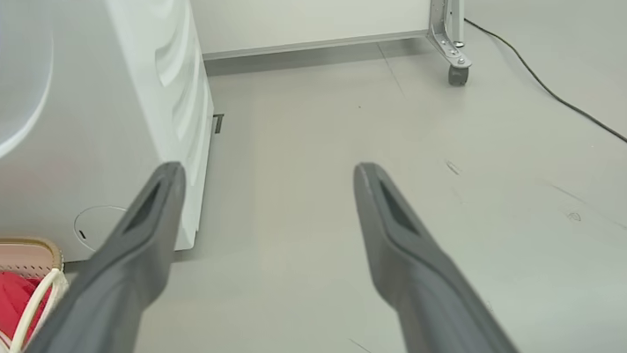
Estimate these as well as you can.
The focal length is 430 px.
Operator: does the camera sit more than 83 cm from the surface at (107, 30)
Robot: Nope
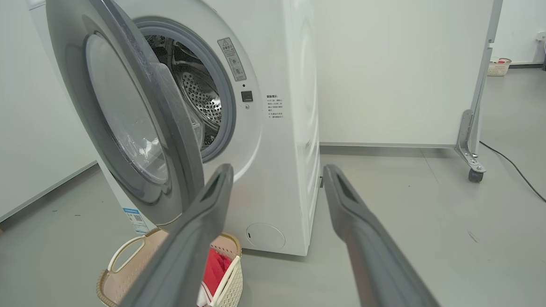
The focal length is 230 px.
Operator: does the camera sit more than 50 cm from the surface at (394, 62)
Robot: Yep
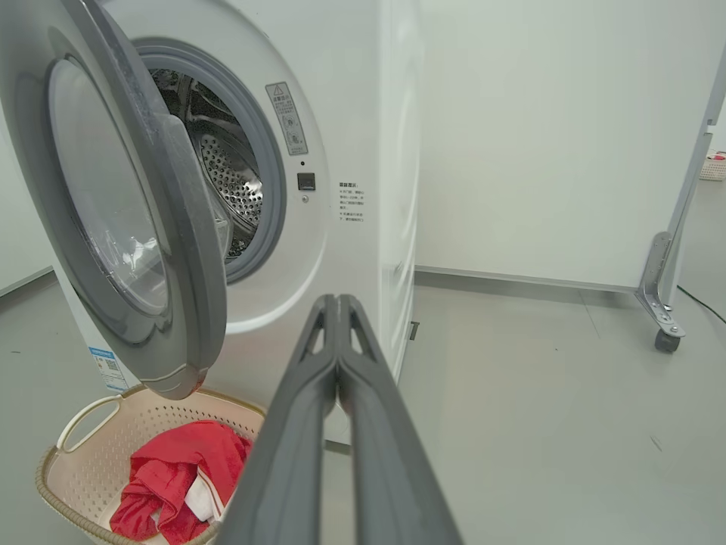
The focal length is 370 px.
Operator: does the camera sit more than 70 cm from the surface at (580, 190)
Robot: Yep
